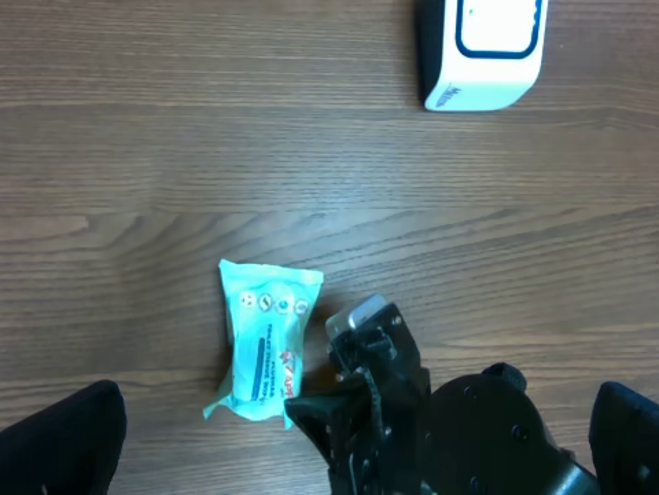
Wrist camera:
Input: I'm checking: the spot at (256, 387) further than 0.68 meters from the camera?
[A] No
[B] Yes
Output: A
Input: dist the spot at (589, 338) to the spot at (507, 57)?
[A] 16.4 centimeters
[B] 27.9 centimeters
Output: B
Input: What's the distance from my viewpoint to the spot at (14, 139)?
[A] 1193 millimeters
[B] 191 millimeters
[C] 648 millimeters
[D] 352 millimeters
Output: D
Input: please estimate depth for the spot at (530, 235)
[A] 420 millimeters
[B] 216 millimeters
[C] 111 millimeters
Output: A
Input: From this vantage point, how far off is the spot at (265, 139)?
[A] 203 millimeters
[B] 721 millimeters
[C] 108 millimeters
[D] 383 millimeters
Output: D
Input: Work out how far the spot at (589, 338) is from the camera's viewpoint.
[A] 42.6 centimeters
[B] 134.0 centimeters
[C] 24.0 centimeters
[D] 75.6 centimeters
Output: A
